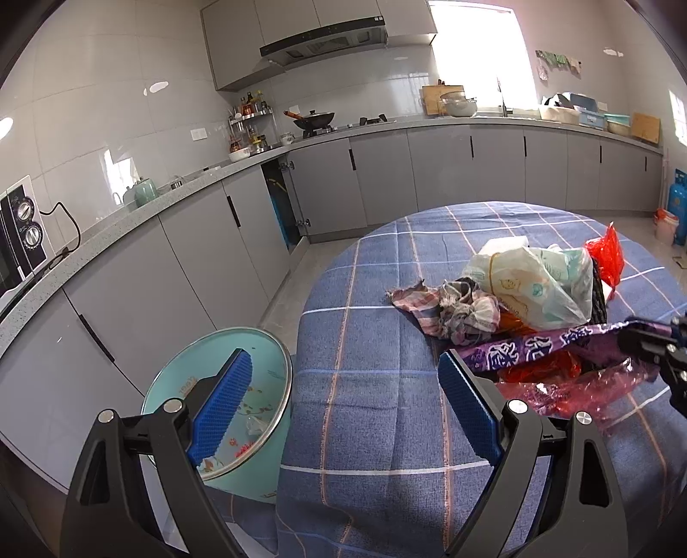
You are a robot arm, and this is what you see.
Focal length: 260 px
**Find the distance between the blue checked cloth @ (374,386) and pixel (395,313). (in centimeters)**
I'd say 9.8 cm.

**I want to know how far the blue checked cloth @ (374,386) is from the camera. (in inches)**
It's roughly 8.0 in from the lens.

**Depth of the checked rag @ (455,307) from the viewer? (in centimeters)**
I'd say 21.3 cm.

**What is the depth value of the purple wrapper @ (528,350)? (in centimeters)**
Somewhere near 15.8 cm.

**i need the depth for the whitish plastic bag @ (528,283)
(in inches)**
Somewhere near 6.8 in.

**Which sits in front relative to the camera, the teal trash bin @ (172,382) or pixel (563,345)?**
Pixel (563,345) sits closer.

